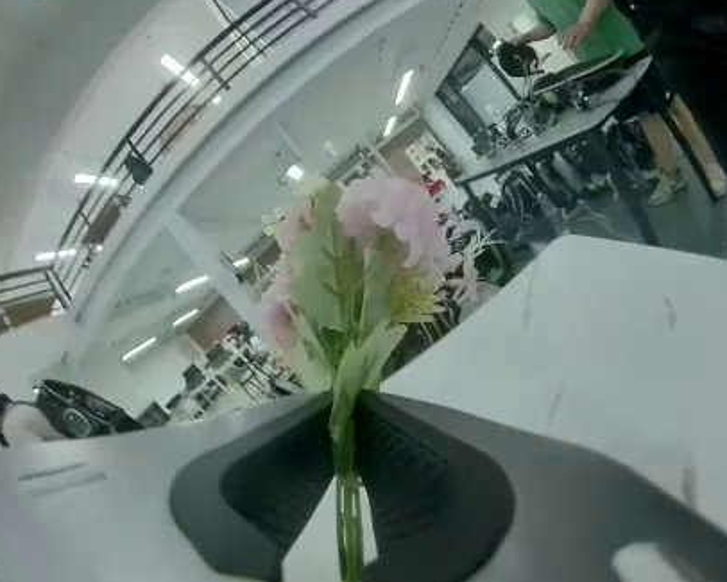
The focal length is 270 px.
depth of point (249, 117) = 2172 mm
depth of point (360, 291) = 88 mm
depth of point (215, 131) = 2182 mm
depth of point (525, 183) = 1839 mm
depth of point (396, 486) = 86 mm
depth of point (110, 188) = 2692 mm
